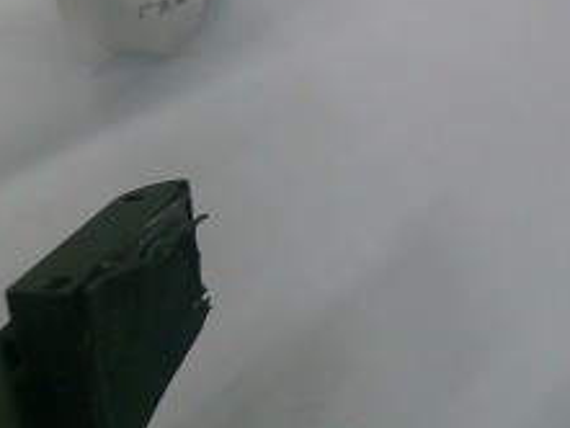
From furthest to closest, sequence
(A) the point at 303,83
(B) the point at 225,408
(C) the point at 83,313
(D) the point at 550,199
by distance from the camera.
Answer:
1. (A) the point at 303,83
2. (D) the point at 550,199
3. (B) the point at 225,408
4. (C) the point at 83,313

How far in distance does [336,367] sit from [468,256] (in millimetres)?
53

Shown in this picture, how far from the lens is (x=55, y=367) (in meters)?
0.076

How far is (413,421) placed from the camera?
138 mm

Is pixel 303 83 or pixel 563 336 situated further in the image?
pixel 303 83

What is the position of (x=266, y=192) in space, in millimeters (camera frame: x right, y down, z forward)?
(-5, -7, 175)

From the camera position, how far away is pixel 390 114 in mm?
194

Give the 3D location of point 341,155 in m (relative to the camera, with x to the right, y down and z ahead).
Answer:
(0.019, -0.019, 0.184)

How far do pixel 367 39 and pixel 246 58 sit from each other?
47 millimetres

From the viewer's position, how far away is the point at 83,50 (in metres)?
0.199

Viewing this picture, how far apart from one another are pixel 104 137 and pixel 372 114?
8.7 centimetres

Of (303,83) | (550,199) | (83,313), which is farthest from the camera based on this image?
(303,83)

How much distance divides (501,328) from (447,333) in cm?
1.6

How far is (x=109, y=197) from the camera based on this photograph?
0.566ft

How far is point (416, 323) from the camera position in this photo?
0.152 metres

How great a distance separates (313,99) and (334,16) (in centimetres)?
4.5

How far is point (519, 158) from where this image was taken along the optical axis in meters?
0.186

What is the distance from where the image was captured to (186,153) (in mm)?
182

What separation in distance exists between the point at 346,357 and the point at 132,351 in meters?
0.076

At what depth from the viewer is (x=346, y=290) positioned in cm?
15.7

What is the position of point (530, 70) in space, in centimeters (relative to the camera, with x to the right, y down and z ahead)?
(9.7, -5.7, 21.0)

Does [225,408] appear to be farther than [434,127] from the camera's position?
No

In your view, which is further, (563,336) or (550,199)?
(550,199)
